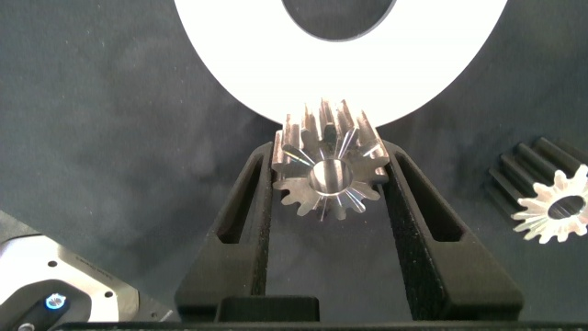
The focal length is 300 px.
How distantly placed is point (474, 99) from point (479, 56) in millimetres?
21

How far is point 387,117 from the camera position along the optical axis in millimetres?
145

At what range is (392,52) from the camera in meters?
0.132

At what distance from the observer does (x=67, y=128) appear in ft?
0.534

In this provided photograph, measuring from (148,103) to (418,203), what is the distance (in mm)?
137

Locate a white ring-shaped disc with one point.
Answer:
(230, 55)

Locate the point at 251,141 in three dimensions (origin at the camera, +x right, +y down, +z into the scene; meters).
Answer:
(-0.026, -0.014, 0.163)

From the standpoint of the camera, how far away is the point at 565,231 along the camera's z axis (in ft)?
0.499

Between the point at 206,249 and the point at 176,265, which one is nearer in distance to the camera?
the point at 206,249

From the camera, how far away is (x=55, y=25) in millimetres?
135

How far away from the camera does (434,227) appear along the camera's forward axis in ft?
0.291

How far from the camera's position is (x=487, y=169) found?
0.169 meters

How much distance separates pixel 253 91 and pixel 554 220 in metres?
0.161

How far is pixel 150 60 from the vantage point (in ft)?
0.466

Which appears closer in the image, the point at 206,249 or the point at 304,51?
the point at 206,249

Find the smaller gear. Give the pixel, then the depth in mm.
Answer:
(327,179), 106 mm

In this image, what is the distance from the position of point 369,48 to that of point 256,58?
0.050 metres

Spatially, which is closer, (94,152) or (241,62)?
(241,62)

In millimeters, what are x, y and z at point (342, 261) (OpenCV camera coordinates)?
(31, 68, 212)

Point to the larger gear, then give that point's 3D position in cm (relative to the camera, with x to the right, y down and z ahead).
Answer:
(554, 204), at (12.9, 1.9, 14.9)
